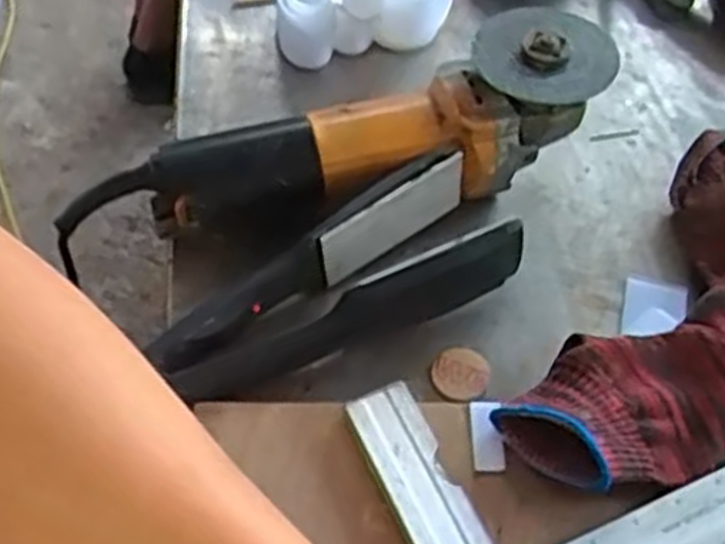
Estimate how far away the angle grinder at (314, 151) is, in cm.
58.1
